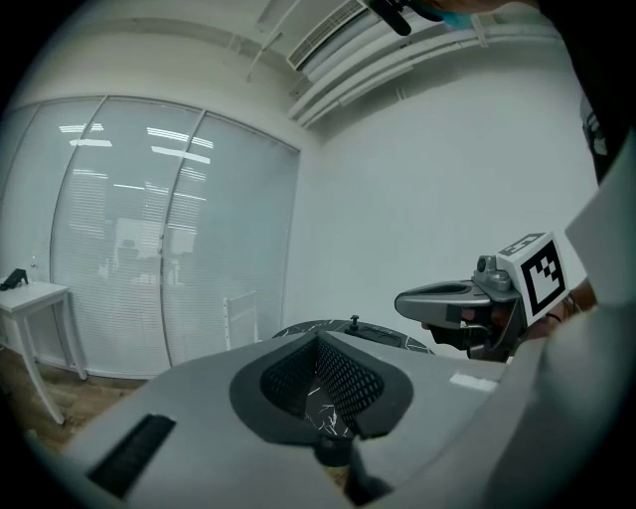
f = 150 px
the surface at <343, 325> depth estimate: 0.91 m
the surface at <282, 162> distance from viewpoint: 1.45 m
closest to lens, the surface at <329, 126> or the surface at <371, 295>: the surface at <371, 295>
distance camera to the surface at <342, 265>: 1.26 m
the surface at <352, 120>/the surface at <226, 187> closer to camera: the surface at <226, 187>
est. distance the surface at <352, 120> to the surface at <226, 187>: 1.57 m
